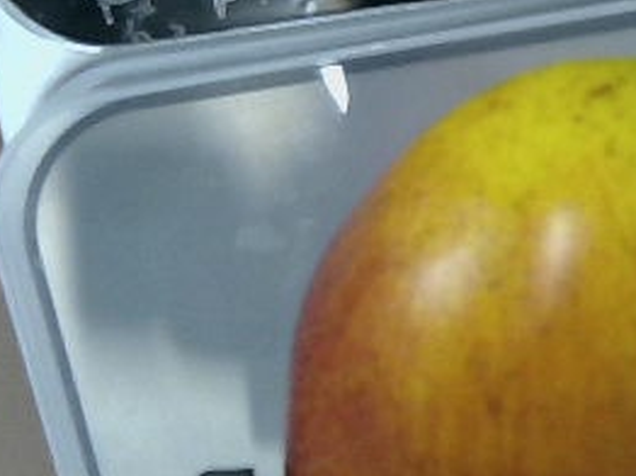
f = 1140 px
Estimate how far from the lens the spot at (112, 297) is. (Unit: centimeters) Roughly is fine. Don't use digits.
Twenty centimetres.

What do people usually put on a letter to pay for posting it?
A postage stamp

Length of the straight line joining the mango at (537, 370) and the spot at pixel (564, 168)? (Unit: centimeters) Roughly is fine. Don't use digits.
Two centimetres.

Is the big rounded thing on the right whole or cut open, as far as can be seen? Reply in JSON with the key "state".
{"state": "whole"}

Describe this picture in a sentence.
A close-up shows a shiny yellow and reddish fruit over a pale grey surface with a raised, rounded rim.

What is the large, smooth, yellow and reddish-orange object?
It looks like a piece of fruit, probably a mango.

